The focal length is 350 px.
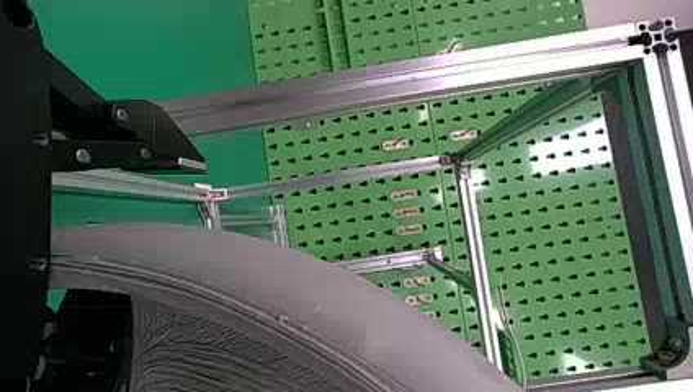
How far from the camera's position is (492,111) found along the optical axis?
3.391 feet

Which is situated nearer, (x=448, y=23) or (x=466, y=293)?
(x=466, y=293)

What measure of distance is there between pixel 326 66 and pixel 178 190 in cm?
69.2

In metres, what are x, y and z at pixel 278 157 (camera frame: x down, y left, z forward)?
(-0.122, 0.199, 1.051)

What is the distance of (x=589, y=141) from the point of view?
1009 millimetres

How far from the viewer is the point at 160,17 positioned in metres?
0.553

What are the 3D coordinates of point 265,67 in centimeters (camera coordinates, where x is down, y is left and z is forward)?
(-40.4, 24.7, 108.5)

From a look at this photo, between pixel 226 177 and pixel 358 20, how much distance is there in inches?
27.02

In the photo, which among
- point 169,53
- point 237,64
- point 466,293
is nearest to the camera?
point 169,53

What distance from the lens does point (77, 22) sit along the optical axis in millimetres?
377

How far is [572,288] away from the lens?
0.962m

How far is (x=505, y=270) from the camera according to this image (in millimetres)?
976

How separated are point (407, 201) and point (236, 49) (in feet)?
2.015

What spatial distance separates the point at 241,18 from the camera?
3.252 ft

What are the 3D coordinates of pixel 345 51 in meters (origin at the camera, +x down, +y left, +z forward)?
(-0.451, 0.000, 1.078)

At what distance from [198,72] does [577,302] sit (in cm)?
109.4

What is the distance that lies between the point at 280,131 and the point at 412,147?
0.397m

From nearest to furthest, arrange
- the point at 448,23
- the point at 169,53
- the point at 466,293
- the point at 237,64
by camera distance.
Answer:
1. the point at 169,53
2. the point at 237,64
3. the point at 466,293
4. the point at 448,23

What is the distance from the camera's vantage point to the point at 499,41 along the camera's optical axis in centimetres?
106.1

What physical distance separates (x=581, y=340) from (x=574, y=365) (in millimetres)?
67

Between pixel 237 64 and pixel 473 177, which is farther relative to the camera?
pixel 473 177

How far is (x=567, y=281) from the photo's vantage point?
96.4 centimetres
